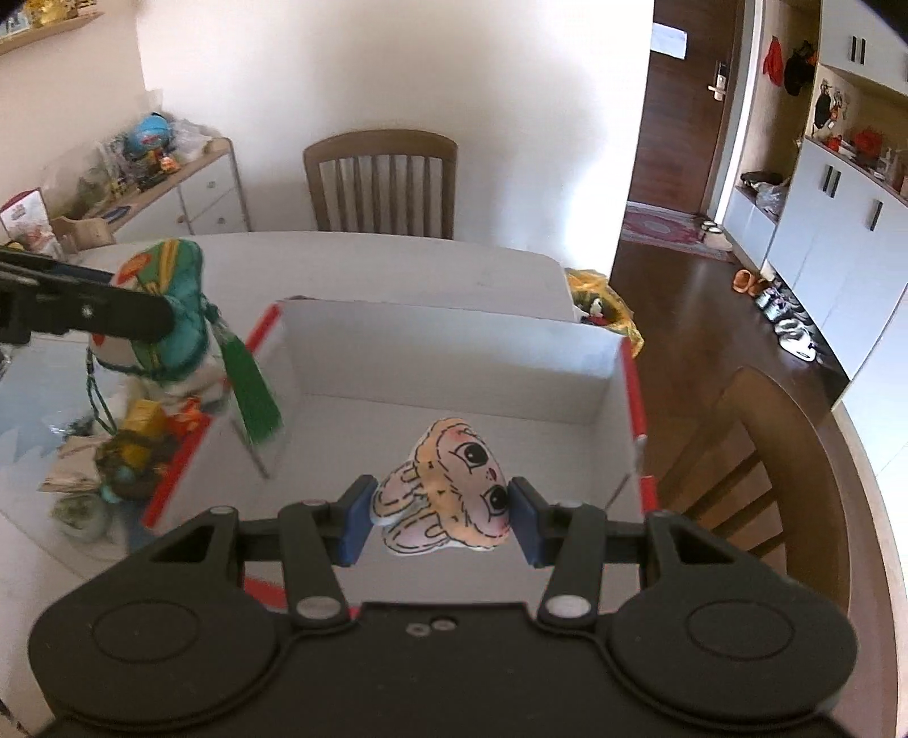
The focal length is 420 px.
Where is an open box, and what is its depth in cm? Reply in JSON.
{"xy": [602, 369], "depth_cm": 31.5}
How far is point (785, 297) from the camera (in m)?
1.674
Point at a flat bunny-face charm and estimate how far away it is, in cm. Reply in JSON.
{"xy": [446, 494], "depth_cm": 12.7}
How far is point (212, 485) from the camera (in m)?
0.250
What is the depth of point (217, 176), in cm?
110.1
